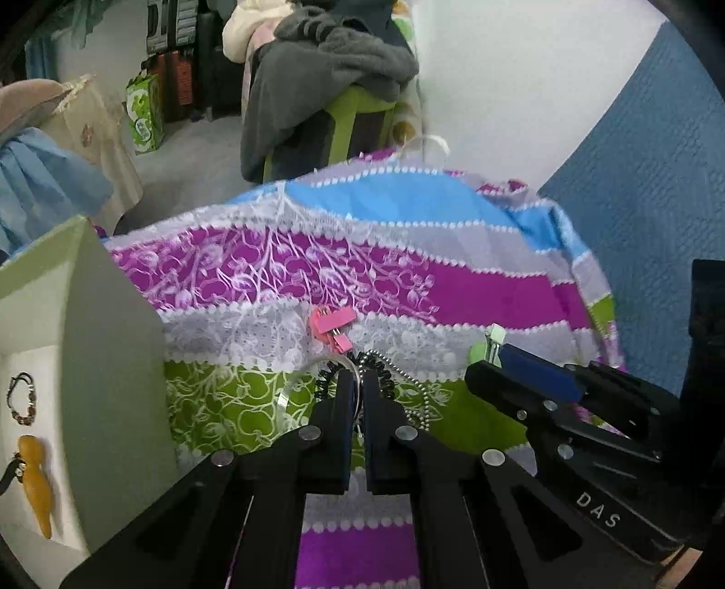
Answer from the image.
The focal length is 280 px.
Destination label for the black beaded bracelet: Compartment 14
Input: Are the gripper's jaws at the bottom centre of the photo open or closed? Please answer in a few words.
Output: Closed, or very nearly so.
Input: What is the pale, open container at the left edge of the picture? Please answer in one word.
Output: Box
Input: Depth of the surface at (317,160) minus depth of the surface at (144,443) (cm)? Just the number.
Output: 56
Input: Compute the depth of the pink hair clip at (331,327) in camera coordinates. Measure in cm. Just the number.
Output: 19
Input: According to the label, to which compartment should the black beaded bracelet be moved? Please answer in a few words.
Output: Compartment 14
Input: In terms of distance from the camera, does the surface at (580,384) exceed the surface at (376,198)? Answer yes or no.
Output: No.
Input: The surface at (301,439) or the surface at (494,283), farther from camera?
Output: surface at (494,283)
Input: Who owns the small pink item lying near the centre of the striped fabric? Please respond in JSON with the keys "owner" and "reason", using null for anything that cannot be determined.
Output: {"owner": null, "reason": "The photo does not show who owns the item, so this cannot be determined."}
